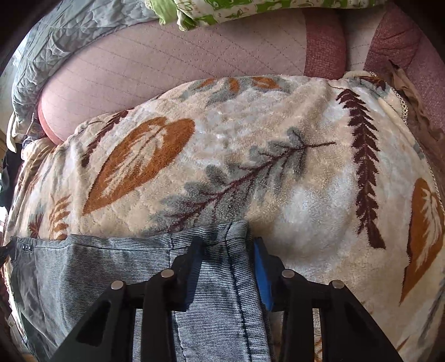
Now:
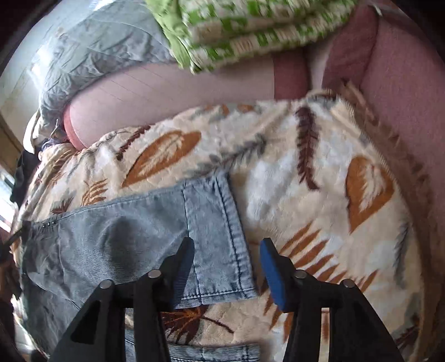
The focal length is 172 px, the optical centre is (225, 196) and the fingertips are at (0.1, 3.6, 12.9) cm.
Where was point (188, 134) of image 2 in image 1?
[175, 123]
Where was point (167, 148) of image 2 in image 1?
[142, 149]
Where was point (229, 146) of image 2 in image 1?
[243, 151]
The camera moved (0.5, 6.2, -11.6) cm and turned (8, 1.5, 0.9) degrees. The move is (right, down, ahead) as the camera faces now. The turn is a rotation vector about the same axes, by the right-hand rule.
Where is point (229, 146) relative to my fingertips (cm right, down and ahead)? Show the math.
Match in image 1: (243, 151)
Lens distortion: small
Without the rotation = (243, 151) rotated by (-8, -1.5, -0.9) degrees = (238, 176)
Disparity in y = 176 − 146 = 30 px
Pixels from centre = 176 − 196 = -20 px
Depth = (focal length × move down − pixels from centre × move ahead) ÷ disparity = (172 × 6.2 − (-20) × (-11.6)) ÷ 30 = (1066.4 − 232) ÷ 30 = 834.4 ÷ 30 = 27.8 cm
Right of the camera ≈ 0.6 cm
Down from the camera ≈ -8.3 cm
Offset = (right, down, depth) − fingertips = (0.6, -8.3, 27.8) − (0.1, 3.6, 12.9) = (0.5, -11.9, 14.9) cm
Is that point where the fingertips would close? no
